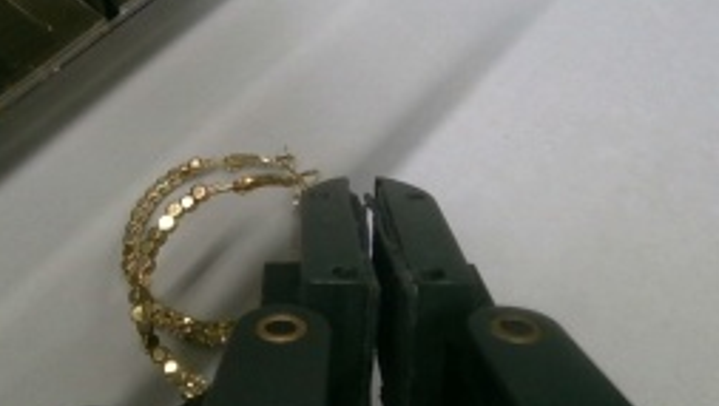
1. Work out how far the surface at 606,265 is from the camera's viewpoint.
approx. 0.136 metres
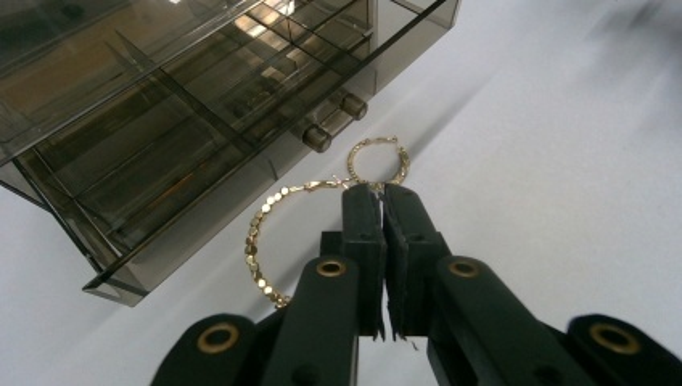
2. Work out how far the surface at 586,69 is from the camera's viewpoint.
approx. 0.285 metres
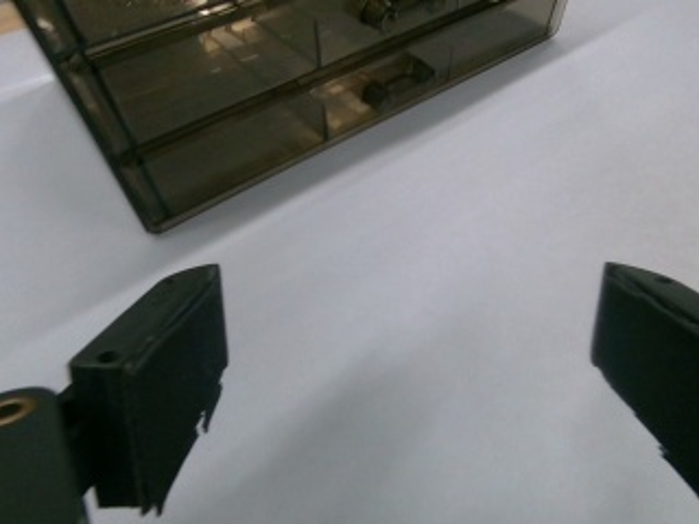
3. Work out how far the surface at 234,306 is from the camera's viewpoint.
approx. 0.163 metres
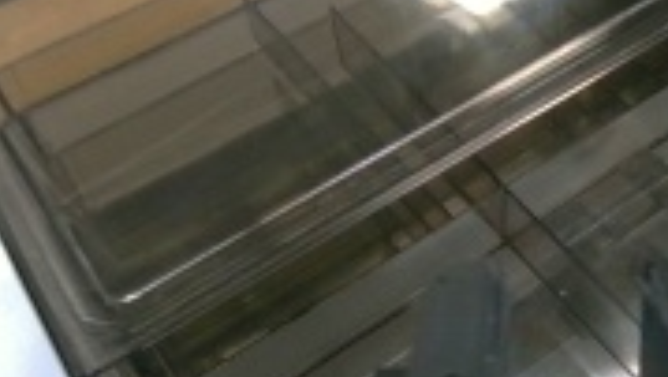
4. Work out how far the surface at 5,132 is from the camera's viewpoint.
approx. 0.171 metres
